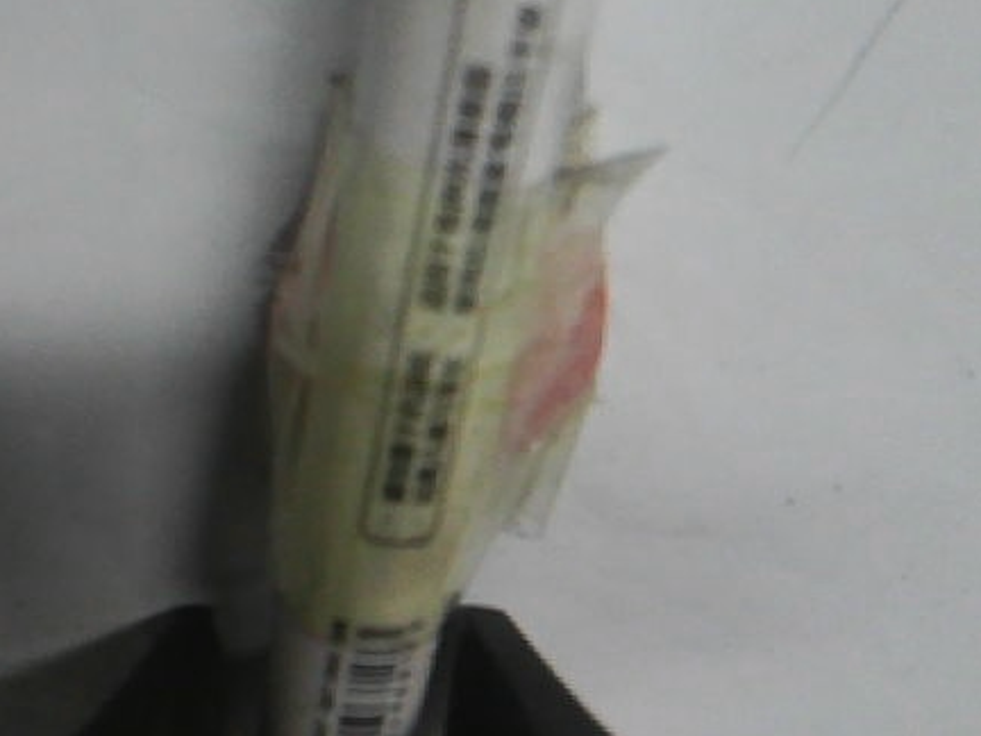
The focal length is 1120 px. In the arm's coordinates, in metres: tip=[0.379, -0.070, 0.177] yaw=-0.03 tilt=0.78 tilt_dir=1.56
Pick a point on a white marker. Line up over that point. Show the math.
White marker: at (443, 346)
Where the gripper would land: (336, 688)
Offset right in the image ≈ 0.006 m
Offset up in the image ≈ 0.018 m
Image right, in the arm's axes = (cos(yaw), sin(yaw)) = (cos(-0.03), sin(-0.03)) = (1.000, -0.030)
Image up, in the arm's axes = (-sin(yaw), cos(yaw)) = (0.030, 1.000)
Move = offset right * image right + offset up * image up = 0.006 * (1.000, -0.030) + 0.018 * (0.030, 1.000) = (0.007, 0.018) m
New position = tip + move = (0.379, -0.070) + (0.007, 0.018) = (0.386, -0.052) m
Length of the move = sqrt(0.007^2 + 0.018^2) = 0.019 m
Lined up before moving (within 0.02 m)? 0.019 < 0.02, so yes
